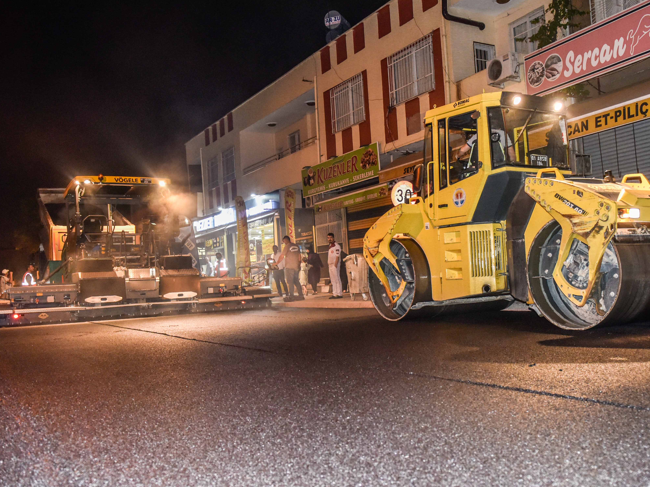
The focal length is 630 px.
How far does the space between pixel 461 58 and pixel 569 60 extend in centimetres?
546

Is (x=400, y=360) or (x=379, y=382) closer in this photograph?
(x=379, y=382)

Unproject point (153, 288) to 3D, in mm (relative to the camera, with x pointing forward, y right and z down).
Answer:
(14900, -3959, 1053)

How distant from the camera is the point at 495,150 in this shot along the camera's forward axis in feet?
25.8

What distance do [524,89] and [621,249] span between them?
10682mm

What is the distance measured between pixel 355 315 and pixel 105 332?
4231 mm

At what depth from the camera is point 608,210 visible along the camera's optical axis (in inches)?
231

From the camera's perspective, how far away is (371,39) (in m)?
21.2

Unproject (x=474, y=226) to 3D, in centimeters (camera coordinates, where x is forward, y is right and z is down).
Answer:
(811, 195, -22)

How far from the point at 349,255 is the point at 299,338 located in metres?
8.27

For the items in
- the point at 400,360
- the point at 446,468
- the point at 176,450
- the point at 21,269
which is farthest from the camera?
the point at 21,269

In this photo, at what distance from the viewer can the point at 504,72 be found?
15435 mm

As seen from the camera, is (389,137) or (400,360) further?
(389,137)

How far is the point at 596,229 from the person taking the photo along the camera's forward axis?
6.02 m

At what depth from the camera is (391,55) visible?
20217 millimetres

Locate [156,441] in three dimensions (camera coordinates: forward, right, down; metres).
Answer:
(3.26, -0.86, 1.02)

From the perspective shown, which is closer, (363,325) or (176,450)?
(176,450)

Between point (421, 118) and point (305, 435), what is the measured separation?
16.3m

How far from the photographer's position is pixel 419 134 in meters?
18.8

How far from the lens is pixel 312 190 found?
24.0m

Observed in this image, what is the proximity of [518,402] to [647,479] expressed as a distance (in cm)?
134

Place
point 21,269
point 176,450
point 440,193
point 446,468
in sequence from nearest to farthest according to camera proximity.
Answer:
1. point 446,468
2. point 176,450
3. point 440,193
4. point 21,269

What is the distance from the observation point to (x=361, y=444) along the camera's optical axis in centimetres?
297
